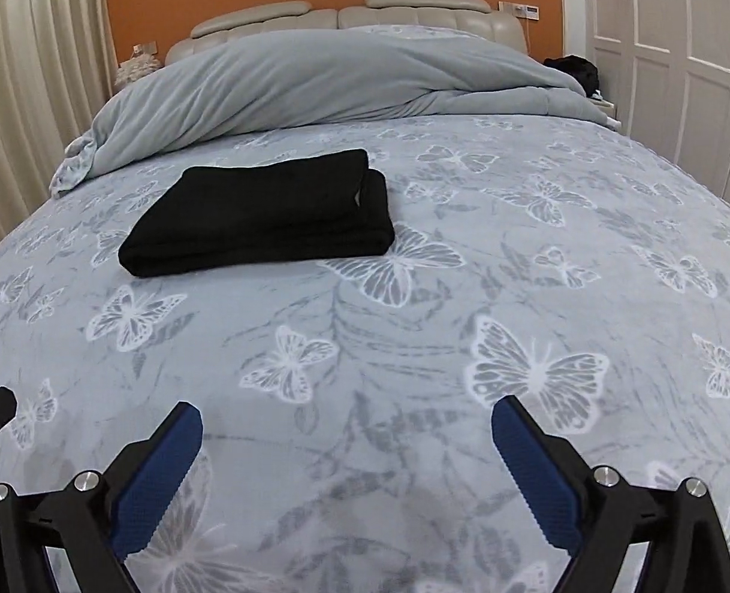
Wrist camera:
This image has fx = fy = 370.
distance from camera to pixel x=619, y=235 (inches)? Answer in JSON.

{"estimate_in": 14.5}

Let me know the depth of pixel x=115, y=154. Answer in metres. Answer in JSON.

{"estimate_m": 0.761}

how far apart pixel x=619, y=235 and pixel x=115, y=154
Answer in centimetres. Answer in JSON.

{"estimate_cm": 108.7}

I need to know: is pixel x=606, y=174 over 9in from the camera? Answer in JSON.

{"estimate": true}

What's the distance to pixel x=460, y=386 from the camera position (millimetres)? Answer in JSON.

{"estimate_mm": 233}

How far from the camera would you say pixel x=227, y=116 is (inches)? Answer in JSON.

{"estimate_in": 31.2}

